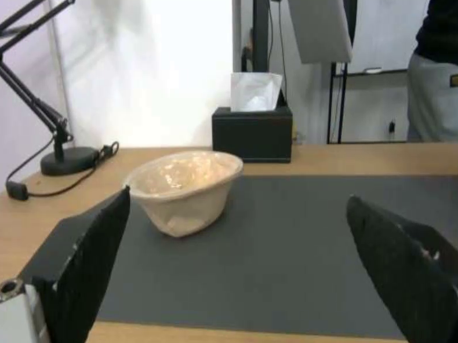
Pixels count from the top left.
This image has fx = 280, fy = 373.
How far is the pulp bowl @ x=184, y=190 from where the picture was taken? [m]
Roughly 0.377 meters.

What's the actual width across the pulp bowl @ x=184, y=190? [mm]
Roughly 157 millimeters.

